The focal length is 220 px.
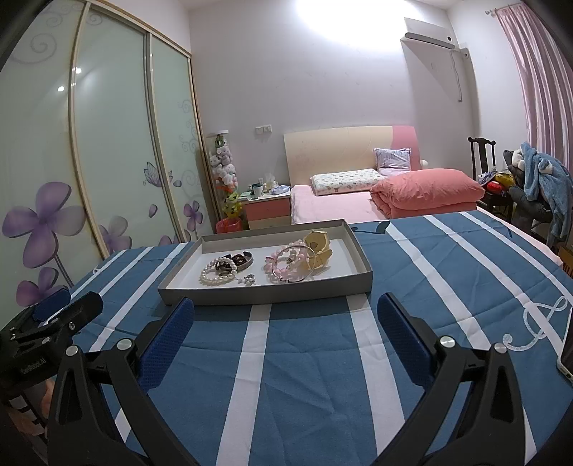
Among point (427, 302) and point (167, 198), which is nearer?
point (427, 302)

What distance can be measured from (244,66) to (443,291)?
2571 millimetres

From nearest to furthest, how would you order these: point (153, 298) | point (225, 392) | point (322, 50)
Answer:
1. point (225, 392)
2. point (153, 298)
3. point (322, 50)

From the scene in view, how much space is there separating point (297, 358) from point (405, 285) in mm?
185

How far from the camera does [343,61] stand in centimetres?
179.7

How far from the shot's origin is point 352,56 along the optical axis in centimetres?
176.4

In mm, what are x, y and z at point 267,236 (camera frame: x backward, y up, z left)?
(-477, -9, 40)

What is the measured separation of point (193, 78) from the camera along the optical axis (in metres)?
1.904

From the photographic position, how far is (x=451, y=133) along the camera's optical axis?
1978mm

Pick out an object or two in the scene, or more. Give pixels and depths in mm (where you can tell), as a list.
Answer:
- dark bead bracelet (238, 261)
- striped cloth (448, 286): 250 mm
- metal bangle (290, 265)
- small silver charm (248, 279): 351 mm
- shallow grey tray (272, 295): 290 mm
- white pearl bracelet (215, 277)

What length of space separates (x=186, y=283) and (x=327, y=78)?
2.378 m

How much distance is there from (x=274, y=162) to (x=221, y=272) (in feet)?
6.745

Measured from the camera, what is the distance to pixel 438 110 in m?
1.897

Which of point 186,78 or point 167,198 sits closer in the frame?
point 167,198

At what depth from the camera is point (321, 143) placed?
6.937ft

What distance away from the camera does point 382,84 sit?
6.116 ft

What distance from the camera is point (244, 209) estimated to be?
7.231ft

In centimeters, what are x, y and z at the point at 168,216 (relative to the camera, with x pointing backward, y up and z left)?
(-153.9, 12.4, 91.1)
